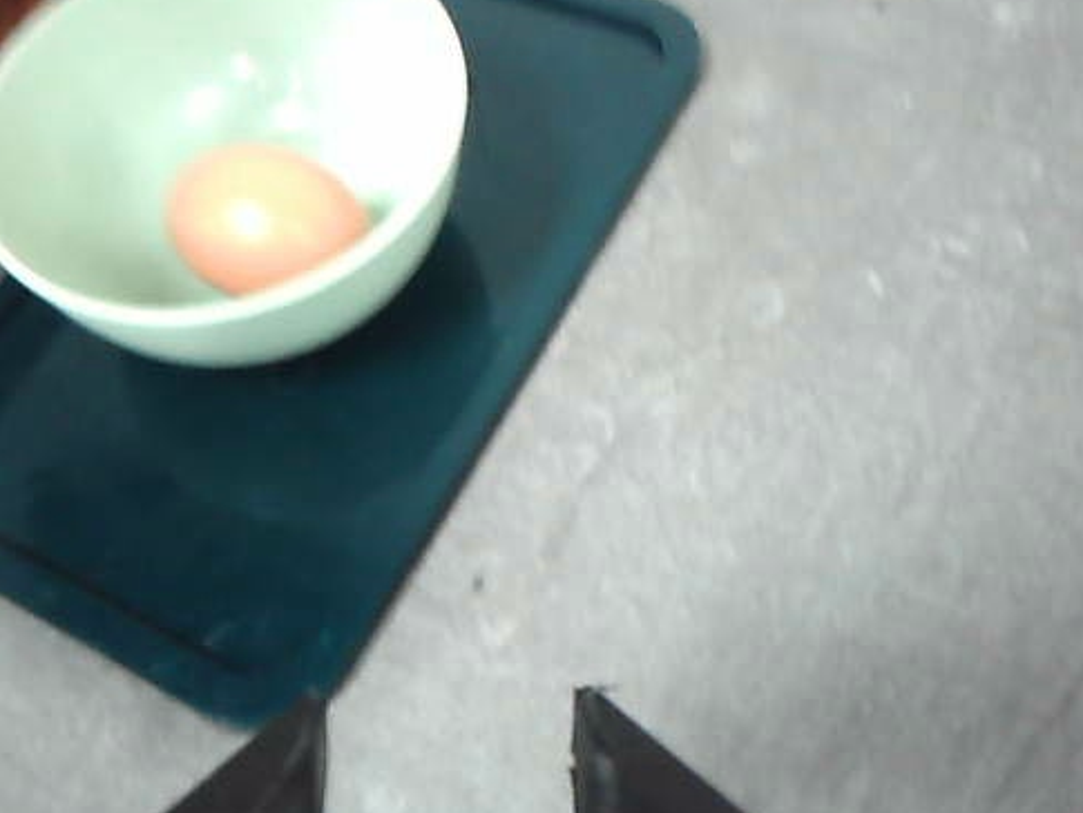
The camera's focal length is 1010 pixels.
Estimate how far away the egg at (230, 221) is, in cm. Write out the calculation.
True size ~ 4.9 cm
Opposite edges: (174, 245), (335, 179)
Apparent size = sqrt((335 - 174)**2 + (245 - 179)**2) = 174 px
Distance = focal length * true size / apparent size = 1010 * 4.9 / 174 = 28.4 cm
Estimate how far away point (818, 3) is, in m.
0.341
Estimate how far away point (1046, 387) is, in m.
0.274
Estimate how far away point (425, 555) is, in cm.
27.2
